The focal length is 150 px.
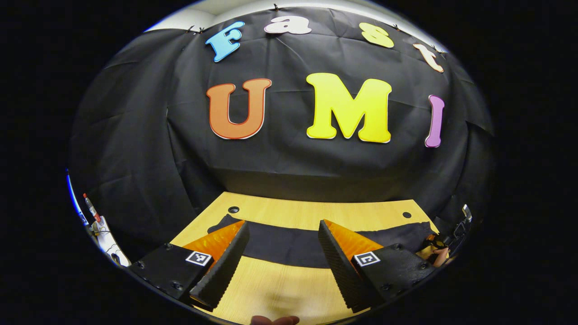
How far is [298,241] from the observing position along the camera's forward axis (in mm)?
424

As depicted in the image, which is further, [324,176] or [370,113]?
[324,176]

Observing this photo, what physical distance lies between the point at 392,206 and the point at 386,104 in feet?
1.854

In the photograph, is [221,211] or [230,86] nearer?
[230,86]

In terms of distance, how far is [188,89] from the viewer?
0.501 meters

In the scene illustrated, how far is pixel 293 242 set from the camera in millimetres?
422

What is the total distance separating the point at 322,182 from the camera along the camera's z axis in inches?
23.66

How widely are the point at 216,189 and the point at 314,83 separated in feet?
2.591

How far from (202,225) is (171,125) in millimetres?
597

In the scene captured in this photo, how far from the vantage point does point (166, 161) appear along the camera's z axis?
57.3 cm

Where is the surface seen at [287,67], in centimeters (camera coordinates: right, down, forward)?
(-0.3, -44.0, 44.7)

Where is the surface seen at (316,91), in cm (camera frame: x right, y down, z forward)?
(10.5, -30.6, 45.8)

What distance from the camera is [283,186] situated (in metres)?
0.649

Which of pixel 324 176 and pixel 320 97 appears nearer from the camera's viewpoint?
pixel 320 97

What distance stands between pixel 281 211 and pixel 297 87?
0.597 metres

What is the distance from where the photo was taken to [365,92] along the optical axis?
0.427 meters

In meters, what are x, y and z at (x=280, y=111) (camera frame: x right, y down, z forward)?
(-0.030, -0.234, 0.516)

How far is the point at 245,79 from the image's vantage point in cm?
49.2

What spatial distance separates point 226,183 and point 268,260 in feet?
1.642

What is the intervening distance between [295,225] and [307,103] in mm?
537

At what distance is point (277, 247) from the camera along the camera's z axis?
40.5cm
